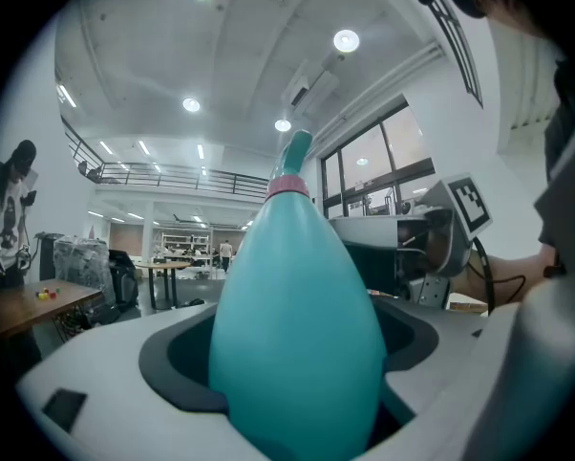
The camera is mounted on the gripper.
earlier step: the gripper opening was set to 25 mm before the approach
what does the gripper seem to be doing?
it seems to be grasping or handling a squeeze-style container.
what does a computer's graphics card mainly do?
renders images for the display
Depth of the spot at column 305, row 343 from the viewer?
43mm
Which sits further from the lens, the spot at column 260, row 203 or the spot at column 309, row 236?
the spot at column 260, row 203
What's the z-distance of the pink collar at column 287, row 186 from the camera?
97mm
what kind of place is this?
a big indoor workspace with high ceilings
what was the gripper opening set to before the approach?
25 mm
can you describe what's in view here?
a teal bottle with a pink collar fills the middle of the view, held close to a pale gripper with dark parts. behind it is a bright, high-ceilinged room with large windows, a railed upper level and some tables. there are a few people around, and a device with a black and white square marker is on the right.
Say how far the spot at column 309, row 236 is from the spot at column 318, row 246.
6mm
